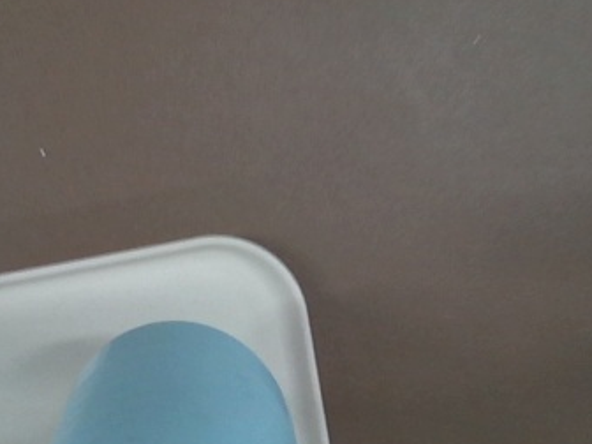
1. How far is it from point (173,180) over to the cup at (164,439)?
roughly 14.7 cm
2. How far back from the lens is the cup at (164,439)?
That's 12.7 cm.
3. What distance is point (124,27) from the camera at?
25.5 cm or so.
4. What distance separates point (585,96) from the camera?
It's 28.3 cm away.
